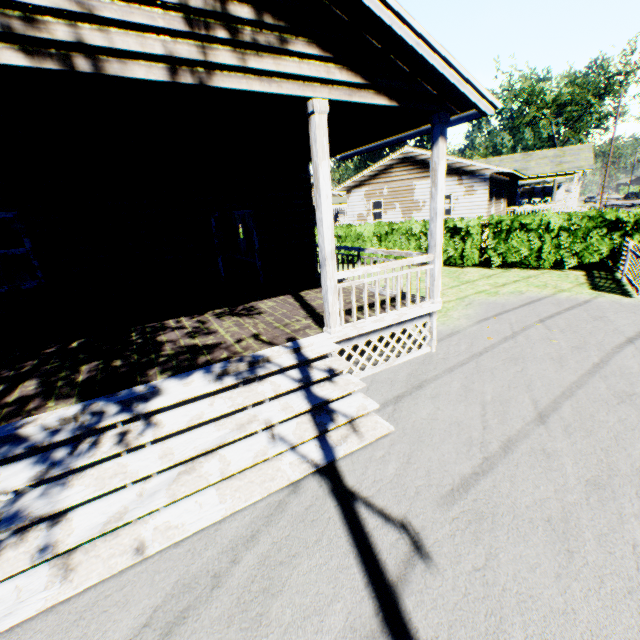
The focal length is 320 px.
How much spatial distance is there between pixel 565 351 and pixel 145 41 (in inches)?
324

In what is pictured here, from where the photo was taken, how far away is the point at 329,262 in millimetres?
5062

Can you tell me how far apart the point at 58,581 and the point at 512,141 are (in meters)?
103

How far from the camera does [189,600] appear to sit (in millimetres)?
2738

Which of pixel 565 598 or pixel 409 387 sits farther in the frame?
pixel 409 387

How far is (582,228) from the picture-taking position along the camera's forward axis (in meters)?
12.2

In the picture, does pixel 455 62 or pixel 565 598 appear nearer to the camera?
pixel 565 598

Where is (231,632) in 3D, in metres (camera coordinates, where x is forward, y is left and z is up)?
(2.50, 0.69, -2.44)

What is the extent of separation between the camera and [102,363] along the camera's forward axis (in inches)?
205

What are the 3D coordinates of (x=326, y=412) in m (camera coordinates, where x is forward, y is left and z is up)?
(4.48, -0.09, -1.30)

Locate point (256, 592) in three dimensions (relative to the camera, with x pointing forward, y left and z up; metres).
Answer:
(2.75, 0.55, -2.35)

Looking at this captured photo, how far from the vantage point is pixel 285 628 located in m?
2.50

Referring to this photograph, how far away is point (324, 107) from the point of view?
14.5 feet

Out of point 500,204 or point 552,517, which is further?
point 500,204

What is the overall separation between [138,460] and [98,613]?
127 cm

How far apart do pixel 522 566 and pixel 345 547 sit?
1.54m

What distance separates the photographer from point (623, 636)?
2.30 metres

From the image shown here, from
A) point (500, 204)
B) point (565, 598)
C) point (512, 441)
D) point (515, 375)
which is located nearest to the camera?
point (565, 598)

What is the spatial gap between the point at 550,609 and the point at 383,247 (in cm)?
1572

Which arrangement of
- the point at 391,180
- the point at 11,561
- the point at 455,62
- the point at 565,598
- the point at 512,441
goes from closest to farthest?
the point at 565,598
the point at 11,561
the point at 512,441
the point at 455,62
the point at 391,180

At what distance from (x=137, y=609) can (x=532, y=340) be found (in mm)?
7858

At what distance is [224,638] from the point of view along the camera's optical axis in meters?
2.47

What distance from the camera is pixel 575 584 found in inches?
103
